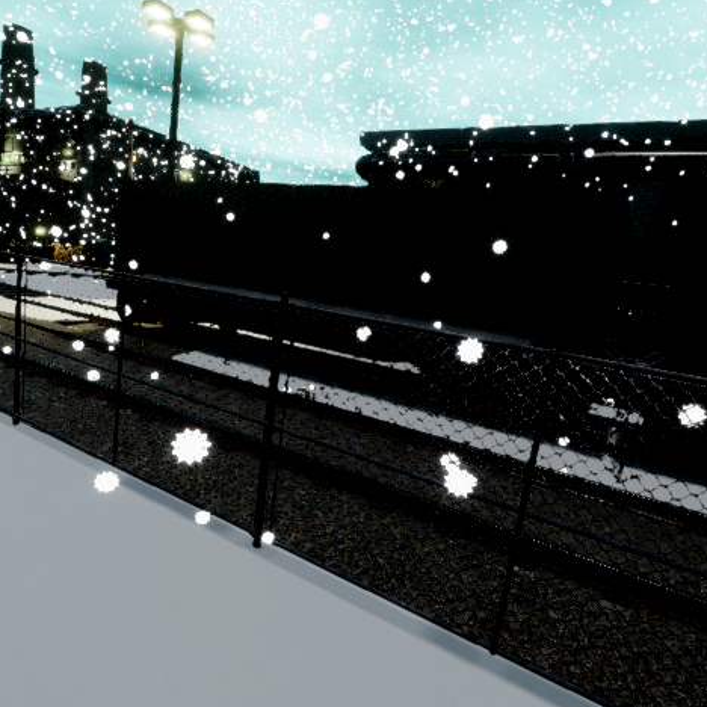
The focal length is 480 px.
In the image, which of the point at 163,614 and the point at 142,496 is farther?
the point at 142,496

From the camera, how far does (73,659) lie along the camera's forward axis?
2.82m

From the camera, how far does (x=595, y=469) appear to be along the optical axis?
7.20 meters

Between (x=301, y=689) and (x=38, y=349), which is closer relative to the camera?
(x=301, y=689)

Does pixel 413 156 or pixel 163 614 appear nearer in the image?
pixel 163 614

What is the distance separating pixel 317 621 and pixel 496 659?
1255 mm

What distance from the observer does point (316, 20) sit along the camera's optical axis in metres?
5.24

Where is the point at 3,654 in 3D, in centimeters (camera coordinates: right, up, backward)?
(-204, -177, -279)

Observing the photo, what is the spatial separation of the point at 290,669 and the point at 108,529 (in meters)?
2.17

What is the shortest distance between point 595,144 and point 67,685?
26.7 meters

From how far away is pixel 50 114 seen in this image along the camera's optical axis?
151ft

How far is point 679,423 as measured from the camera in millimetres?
7128

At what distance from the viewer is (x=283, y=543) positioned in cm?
431

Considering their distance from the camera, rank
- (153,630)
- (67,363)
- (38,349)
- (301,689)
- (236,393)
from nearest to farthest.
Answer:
(301,689)
(153,630)
(236,393)
(67,363)
(38,349)

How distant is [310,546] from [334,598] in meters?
0.66

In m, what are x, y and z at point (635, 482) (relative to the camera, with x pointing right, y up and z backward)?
(3.99, -1.84, -6.85)

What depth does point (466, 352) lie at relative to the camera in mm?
2246

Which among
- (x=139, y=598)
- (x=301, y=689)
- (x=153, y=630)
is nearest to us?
(x=301, y=689)

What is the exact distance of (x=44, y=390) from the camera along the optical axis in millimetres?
7340

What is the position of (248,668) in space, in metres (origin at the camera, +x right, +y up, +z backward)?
(-0.64, -1.94, -2.94)

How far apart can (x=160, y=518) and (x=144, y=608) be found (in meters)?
1.22

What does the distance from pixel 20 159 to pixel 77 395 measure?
5926 centimetres

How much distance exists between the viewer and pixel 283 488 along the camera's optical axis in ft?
16.9
